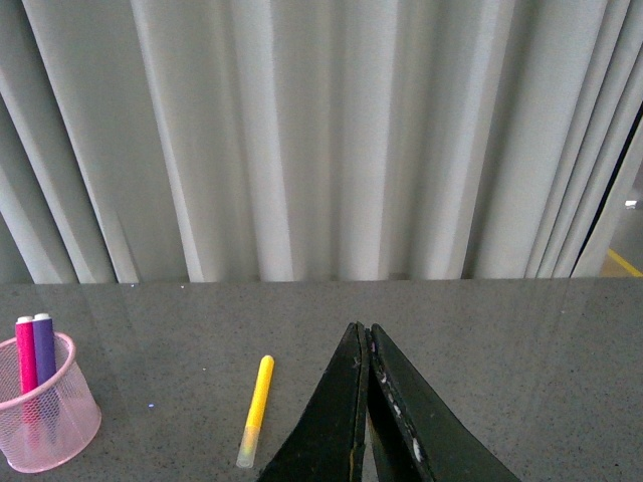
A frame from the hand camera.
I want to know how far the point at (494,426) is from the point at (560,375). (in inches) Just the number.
4.7
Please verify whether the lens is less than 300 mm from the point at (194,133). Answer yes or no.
no
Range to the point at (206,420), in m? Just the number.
0.411
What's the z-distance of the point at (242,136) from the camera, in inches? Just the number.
22.7
